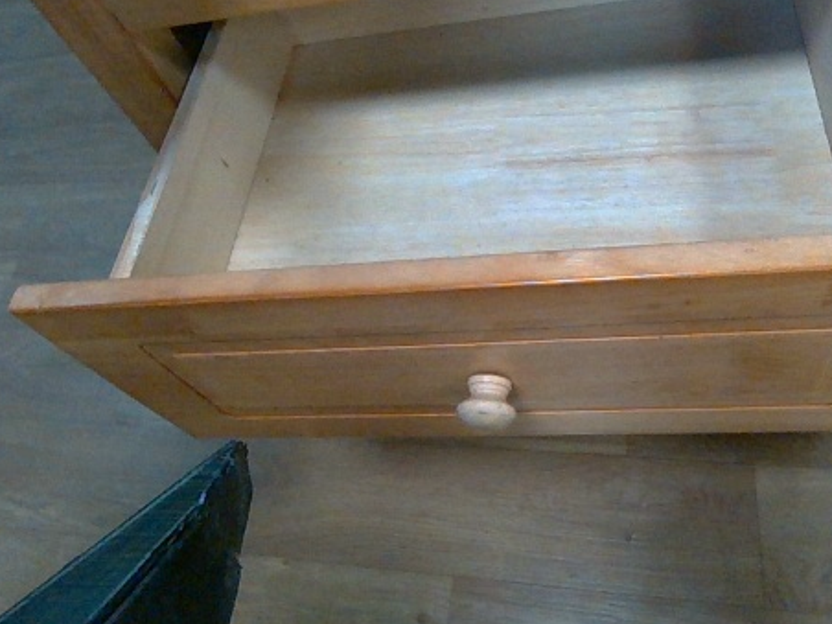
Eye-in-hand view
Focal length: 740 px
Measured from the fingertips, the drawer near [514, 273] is 5.8in away.
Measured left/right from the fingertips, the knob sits 0.2in left.
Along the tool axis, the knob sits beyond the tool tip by 6.4in.
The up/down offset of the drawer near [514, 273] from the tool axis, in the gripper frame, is 1.8in down.
